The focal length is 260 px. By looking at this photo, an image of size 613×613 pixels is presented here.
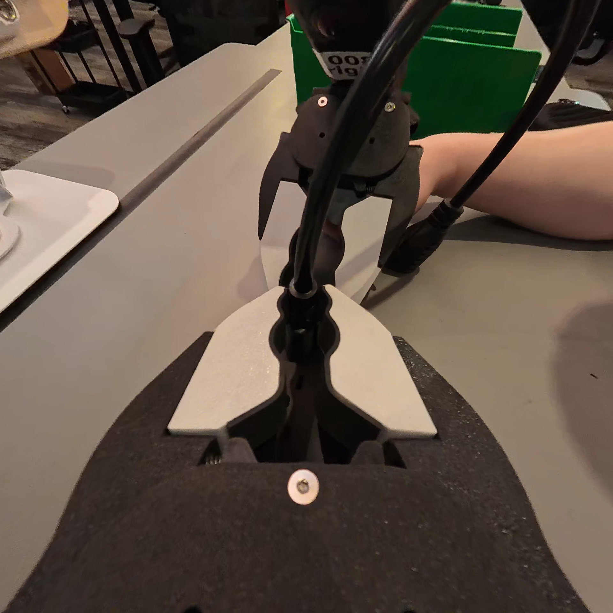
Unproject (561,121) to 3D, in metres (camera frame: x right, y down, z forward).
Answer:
(0.365, -0.265, 0.368)

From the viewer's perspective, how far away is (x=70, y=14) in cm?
316.3

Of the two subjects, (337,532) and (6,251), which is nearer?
(337,532)

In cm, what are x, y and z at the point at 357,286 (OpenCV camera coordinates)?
(3.1, -1.2, 15.5)

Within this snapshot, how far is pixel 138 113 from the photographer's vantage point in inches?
15.15

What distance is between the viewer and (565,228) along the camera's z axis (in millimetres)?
246

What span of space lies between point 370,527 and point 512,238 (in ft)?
1.028

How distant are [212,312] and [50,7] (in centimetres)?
23.9

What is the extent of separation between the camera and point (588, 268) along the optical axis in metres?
0.243

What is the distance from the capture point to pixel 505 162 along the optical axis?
0.218m

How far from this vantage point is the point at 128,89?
2.001 m

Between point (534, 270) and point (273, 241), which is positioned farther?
point (534, 270)

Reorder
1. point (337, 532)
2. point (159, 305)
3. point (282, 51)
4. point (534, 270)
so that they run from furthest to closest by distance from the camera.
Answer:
point (282, 51), point (534, 270), point (159, 305), point (337, 532)

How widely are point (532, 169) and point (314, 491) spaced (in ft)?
0.973

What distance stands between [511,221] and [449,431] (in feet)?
0.941

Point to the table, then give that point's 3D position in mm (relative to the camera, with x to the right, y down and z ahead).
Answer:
[132,298], at (-142, -6, 210)

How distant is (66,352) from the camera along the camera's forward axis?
7.24 inches

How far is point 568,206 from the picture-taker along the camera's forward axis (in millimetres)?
230

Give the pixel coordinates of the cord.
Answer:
(335, 159)
